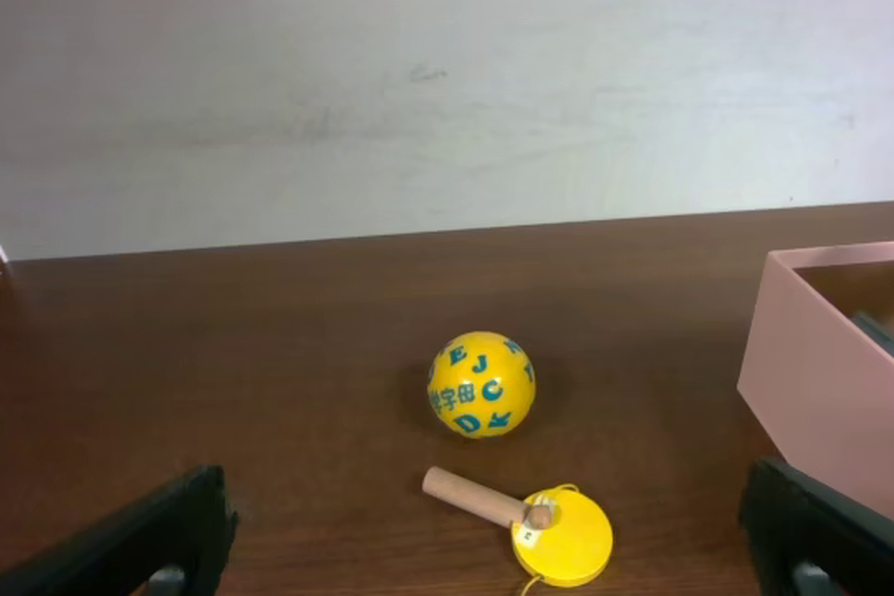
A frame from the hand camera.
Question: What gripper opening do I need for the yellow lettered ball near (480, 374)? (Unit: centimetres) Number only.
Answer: 6.4

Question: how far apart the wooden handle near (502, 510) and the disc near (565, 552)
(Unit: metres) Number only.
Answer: 0.037

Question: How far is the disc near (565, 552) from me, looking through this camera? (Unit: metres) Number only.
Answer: 0.256

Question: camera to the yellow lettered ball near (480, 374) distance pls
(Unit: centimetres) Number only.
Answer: 32.1

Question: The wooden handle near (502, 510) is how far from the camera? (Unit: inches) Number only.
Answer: 10.8

